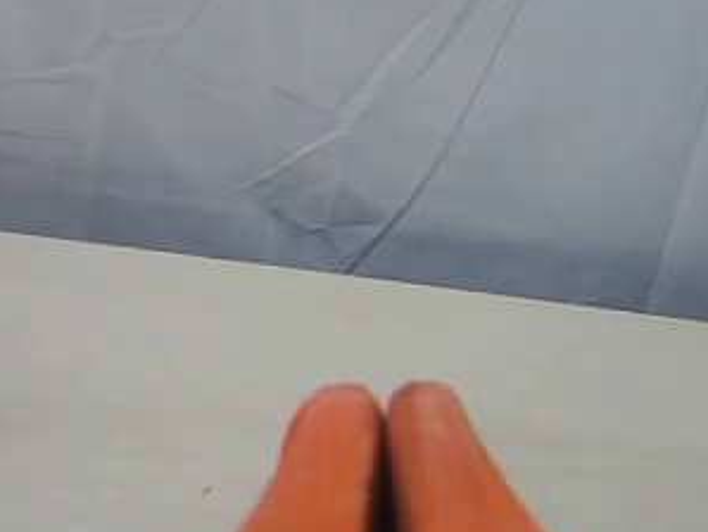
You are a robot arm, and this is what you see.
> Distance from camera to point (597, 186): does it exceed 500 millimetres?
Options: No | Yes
Yes
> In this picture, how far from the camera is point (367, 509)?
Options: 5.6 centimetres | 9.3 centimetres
9.3 centimetres
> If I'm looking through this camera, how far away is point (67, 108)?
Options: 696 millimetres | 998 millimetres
696 millimetres
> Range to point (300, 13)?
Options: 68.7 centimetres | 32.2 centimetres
68.7 centimetres
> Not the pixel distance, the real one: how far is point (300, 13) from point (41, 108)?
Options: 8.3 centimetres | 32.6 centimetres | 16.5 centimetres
16.5 centimetres
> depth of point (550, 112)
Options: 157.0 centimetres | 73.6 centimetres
73.6 centimetres
